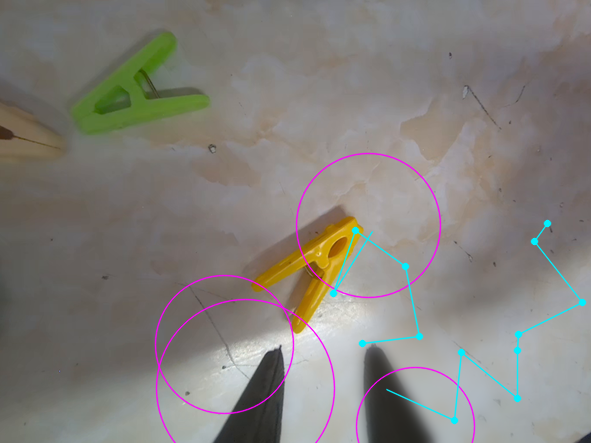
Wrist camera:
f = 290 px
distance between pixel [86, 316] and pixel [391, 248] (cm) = 14.0
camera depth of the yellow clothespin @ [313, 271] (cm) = 13.8
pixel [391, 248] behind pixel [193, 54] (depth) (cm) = 2.8
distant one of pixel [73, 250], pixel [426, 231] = pixel [426, 231]
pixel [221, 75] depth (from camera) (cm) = 12.9
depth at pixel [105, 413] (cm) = 13.0
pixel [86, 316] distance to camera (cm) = 12.5
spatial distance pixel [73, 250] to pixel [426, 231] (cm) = 16.4
